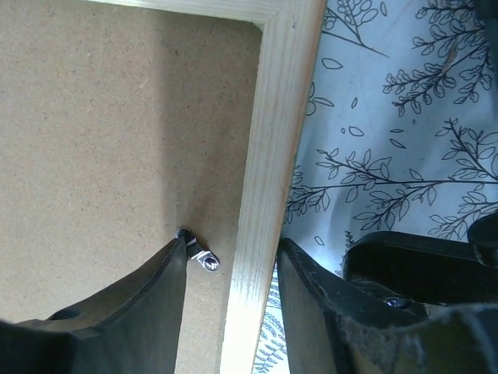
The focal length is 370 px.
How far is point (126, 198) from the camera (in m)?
0.152
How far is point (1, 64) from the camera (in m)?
0.136
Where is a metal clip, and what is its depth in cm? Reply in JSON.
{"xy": [201, 255], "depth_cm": 15.6}
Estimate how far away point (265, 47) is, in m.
0.115
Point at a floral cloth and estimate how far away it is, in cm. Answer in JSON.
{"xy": [402, 170], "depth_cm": 12.5}
